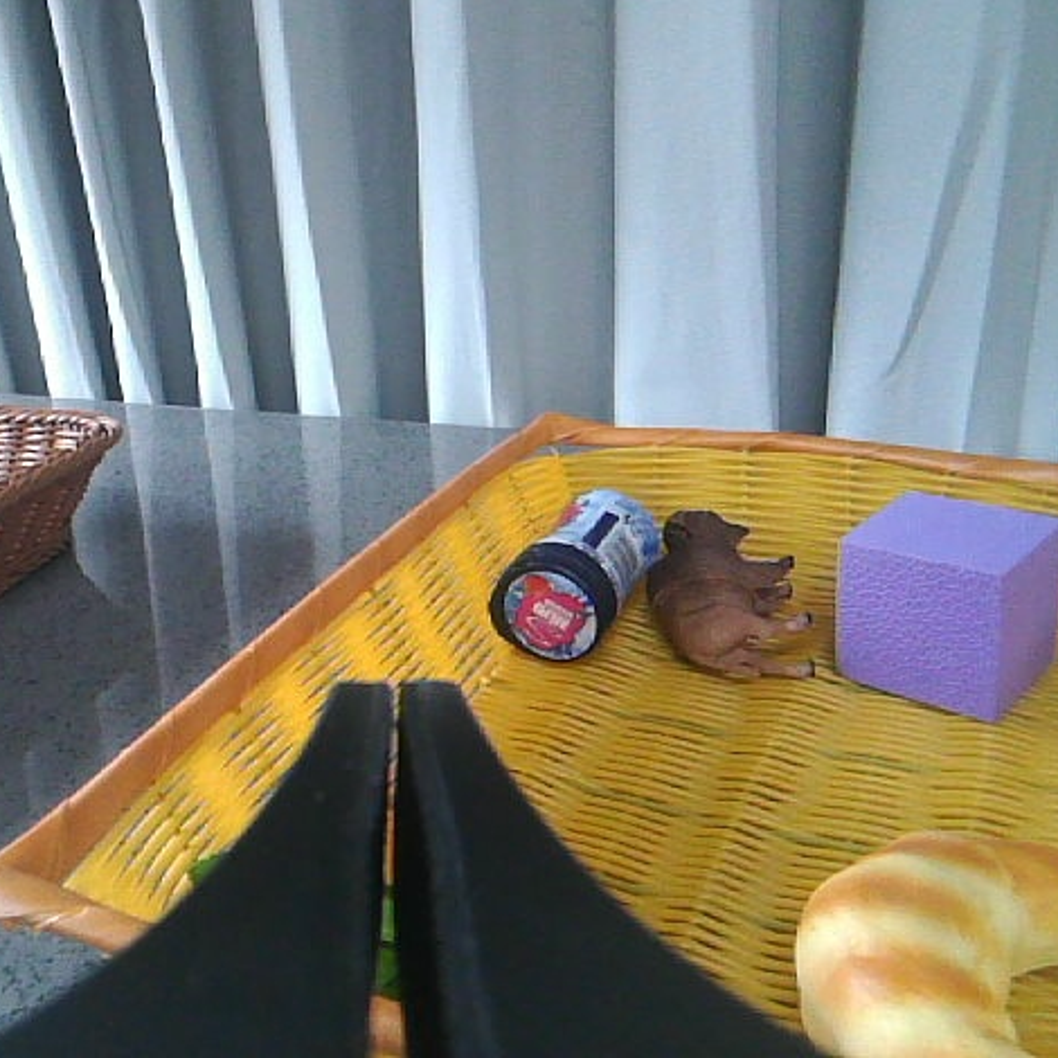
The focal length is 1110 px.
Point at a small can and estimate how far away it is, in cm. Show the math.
Pixel: (559, 597)
Opposite edges: (536, 543), (621, 607)
Apparent size = sqrt((621 - 536)**2 + (607 - 543)**2) = 106 px
True size ~ 4.2 cm
Depth = focal length * true size / apparent size = 1110 * 4.2 / 106 = 44.0 cm
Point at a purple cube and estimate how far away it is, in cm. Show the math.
Pixel: (948, 584)
Opposite edges: (838, 588), (1056, 622)
Apparent size = sqrt((1056 - 838)**2 + (622 - 588)**2) = 221 px
True size ~ 8.1 cm
Depth = focal length * true size / apparent size = 1110 * 8.1 / 221 = 40.7 cm
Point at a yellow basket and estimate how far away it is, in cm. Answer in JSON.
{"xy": [707, 793], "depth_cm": 38.6}
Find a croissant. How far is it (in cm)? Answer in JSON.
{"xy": [912, 939], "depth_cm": 26.6}
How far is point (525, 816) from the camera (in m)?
0.085
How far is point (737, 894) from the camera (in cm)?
34.0
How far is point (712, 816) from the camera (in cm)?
37.4
